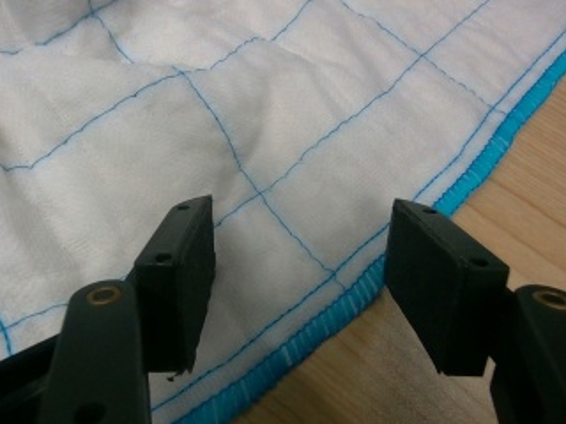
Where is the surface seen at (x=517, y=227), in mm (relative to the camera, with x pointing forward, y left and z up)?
(129, -76, -5)

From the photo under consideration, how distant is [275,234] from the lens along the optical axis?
115 mm

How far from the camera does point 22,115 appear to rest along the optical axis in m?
0.105

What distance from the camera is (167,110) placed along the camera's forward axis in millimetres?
122

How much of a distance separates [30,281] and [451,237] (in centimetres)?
9.3

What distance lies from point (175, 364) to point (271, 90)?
99 mm

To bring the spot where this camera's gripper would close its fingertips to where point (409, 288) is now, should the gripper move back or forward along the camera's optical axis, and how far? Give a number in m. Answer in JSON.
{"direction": "back", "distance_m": 0.026}

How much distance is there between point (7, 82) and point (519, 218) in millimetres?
168

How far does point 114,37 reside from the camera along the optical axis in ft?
0.461

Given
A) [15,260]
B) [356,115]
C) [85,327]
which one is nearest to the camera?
[85,327]

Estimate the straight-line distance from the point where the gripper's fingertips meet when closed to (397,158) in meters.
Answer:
0.050

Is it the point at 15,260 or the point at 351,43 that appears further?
the point at 351,43

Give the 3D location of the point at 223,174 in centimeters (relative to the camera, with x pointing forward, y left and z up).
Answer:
(10.7, 1.7, 1.1)

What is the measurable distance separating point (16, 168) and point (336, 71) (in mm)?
111

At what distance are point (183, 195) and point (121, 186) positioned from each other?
1.6cm

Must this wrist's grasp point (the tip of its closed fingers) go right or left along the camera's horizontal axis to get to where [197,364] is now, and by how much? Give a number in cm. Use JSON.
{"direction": "left", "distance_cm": 2.5}

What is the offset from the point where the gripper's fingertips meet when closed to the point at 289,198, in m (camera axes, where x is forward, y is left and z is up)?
(0.008, 0.001, 0.013)

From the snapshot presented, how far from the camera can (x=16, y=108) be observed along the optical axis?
107 mm

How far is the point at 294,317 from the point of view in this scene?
10.6 cm

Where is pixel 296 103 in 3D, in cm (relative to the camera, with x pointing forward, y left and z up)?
(13.7, -0.5, 3.9)

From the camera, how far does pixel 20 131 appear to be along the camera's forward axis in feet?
0.338

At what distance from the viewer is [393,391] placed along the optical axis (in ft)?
0.334

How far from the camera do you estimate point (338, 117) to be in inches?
5.41

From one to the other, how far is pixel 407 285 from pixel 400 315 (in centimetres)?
2.8

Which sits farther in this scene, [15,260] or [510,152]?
[510,152]

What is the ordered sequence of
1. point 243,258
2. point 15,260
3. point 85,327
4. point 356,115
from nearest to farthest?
point 85,327
point 15,260
point 243,258
point 356,115

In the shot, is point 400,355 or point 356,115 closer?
point 400,355
